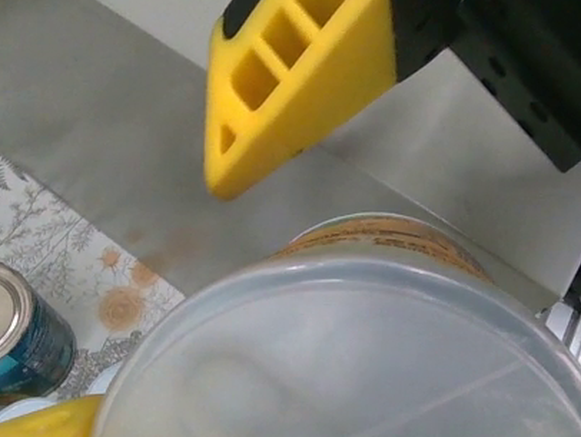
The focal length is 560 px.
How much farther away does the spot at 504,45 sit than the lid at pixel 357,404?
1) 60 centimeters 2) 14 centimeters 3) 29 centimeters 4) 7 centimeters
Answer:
4)
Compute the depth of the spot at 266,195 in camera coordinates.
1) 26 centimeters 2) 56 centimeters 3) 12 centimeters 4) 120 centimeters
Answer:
1)
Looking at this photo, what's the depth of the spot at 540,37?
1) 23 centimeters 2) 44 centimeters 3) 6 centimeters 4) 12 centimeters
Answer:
4)
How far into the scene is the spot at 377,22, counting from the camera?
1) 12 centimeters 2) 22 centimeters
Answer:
1)
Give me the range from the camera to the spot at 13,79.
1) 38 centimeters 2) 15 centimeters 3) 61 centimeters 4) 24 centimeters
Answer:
1)
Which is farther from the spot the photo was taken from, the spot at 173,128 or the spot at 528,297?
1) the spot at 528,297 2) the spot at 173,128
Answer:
2)
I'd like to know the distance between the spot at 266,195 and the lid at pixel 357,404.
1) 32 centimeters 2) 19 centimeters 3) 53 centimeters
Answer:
2)
